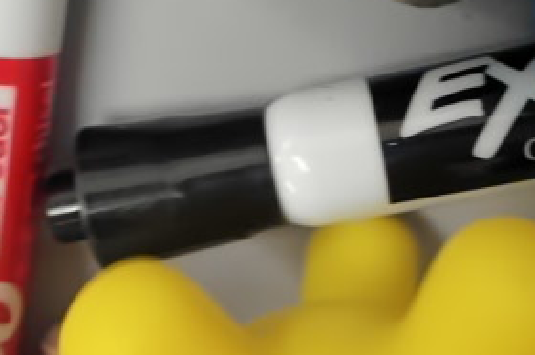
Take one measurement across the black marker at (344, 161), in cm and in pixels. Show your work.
Physical size ≈ 1.7 cm
Endpoints: (330, 84), (355, 217)
Size in the image = √((355 - 330)² + (217 - 84)²) = 135 px
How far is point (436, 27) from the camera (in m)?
0.121
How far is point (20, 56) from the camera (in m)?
0.109
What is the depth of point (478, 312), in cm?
8.6
